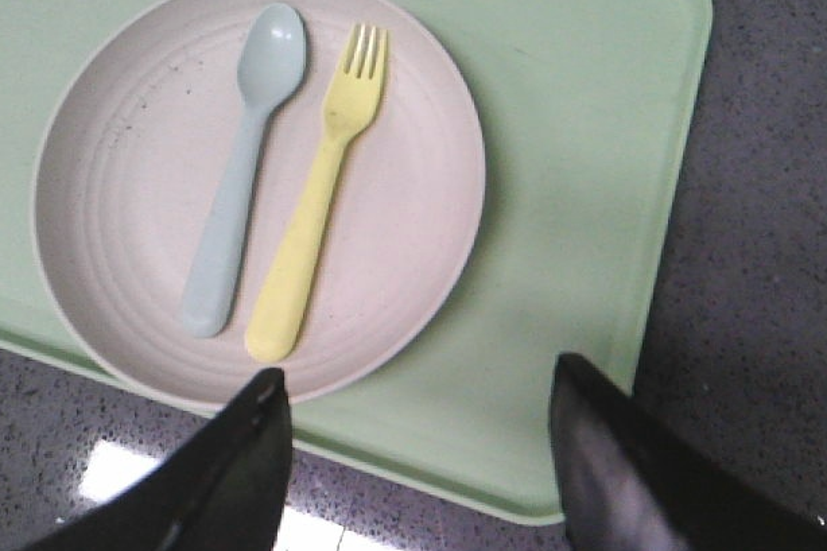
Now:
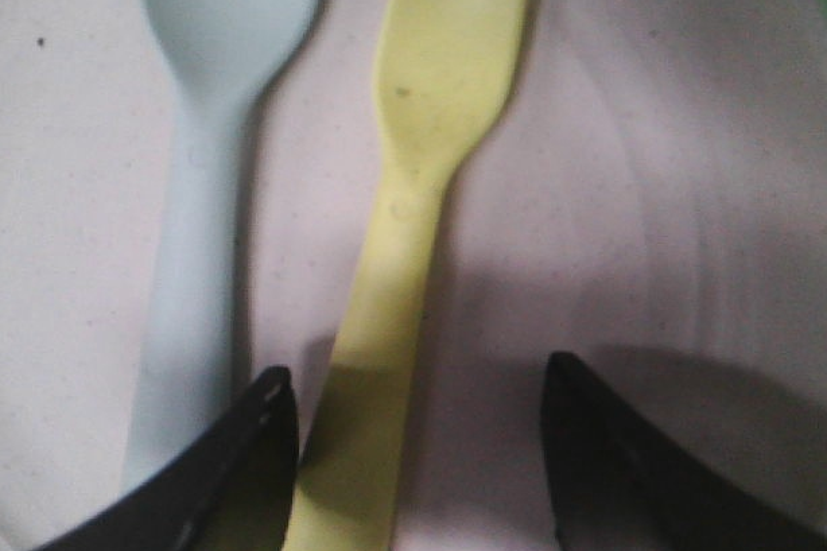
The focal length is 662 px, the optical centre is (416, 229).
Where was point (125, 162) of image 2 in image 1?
[216, 136]
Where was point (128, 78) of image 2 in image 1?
[223, 105]
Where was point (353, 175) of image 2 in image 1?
[310, 145]
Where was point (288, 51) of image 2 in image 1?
[290, 97]
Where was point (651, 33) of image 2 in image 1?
[428, 100]
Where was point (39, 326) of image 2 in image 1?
[165, 202]
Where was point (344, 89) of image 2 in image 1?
[310, 113]
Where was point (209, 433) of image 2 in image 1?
on the gripper
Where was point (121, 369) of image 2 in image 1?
[199, 220]
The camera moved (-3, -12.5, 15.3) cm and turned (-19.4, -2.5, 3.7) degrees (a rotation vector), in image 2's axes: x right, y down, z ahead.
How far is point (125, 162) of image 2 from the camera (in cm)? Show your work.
Same point in image 1: (216, 136)
Lens distortion: small
Corrected for the turn = (216, 136) rotated by (19.4, 2.5, -3.7) degrees = (213, -97)
Parallax in y = -97 − 162 = -259 px
Pixels from centre = -97 − 229 = -326 px
Depth = (focal length × move down − pixels from centre × move ahead) / parallax = (662 × (-12.5) − (-326) × 15.3) / (-259) = (-8275 − (-4987.8)) / (-259) = -3287.2 / (-259) = 12.7 cm
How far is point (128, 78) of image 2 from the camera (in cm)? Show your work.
Same point in image 1: (223, 105)
Lens distortion: small
Corrected for the turn = (223, 105) rotated by (19.4, 2.5, -3.7) degrees = (215, -135)
Parallax in y = -135 − 78 = -213 px
Pixels from centre = -135 − 229 = -364 px
Depth = (focal length × move down − pixels from centre × move ahead) / parallax = (662 × (-12.5) − (-364) × 15.3) / (-213) = (-8275 − (-5569.2)) / (-213) = -2705.8 / (-213) = 12.7 cm
